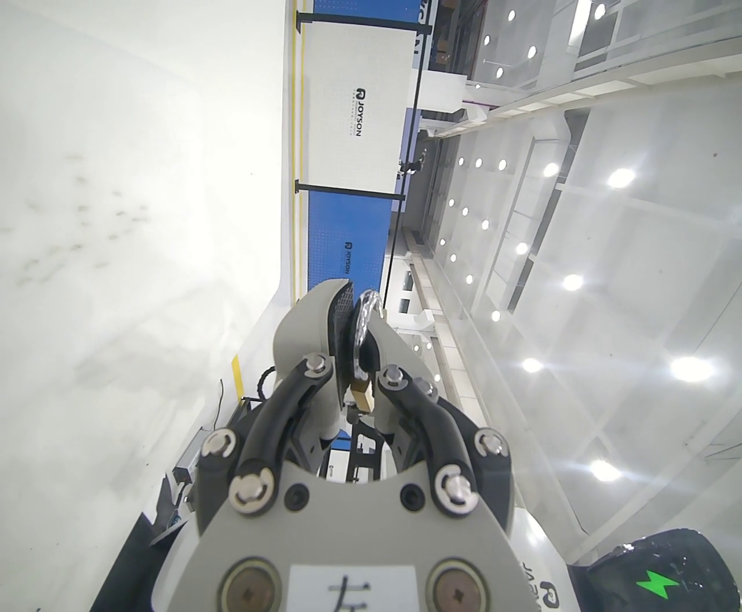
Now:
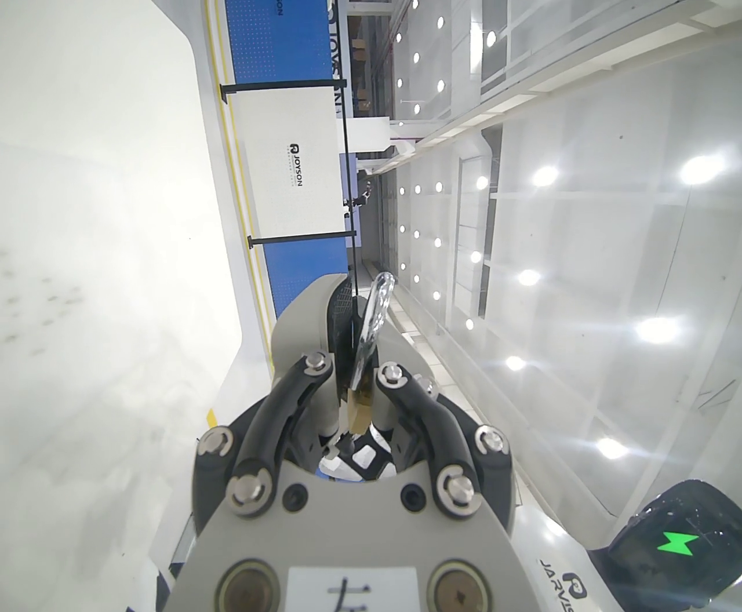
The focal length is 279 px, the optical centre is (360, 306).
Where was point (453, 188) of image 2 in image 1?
[517, 169]
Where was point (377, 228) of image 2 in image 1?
[425, 197]
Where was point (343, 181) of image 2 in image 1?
[404, 139]
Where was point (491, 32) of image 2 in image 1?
[602, 5]
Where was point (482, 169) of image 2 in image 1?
[555, 154]
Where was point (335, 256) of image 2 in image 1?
[377, 217]
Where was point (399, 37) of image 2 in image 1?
out of view
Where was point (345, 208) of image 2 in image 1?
[399, 169]
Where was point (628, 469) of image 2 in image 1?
[615, 493]
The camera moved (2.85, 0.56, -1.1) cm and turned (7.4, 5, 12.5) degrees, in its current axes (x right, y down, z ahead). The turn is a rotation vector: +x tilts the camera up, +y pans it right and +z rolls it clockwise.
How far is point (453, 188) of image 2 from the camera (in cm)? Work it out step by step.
Match in image 1: (517, 169)
Lens distortion: small
Corrected for the turn = (517, 169) rotated by (-7.4, -5, -12.5) degrees = (453, 190)
Shift in y = 190 - 188 = 2 px, too small to triangulate
Depth ≈ 618.6 cm
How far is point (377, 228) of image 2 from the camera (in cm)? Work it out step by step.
Match in image 1: (425, 197)
Lens distortion: small
Corrected for the turn = (425, 197) rotated by (-7.4, -5, -12.5) degrees = (378, 229)
Shift in x = 378 - 377 = 1 px, too small to triangulate
Depth ≈ 844.1 cm
